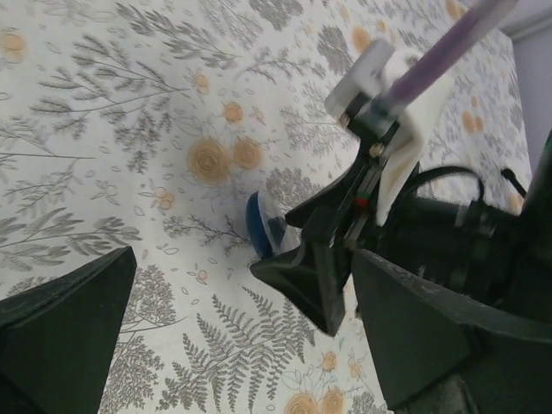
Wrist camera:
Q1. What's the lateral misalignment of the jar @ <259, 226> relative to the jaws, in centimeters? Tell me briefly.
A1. Best guess: 1.3 centimeters to the right.

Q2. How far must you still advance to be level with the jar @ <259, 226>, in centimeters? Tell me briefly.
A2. Still 11.1 centimeters.

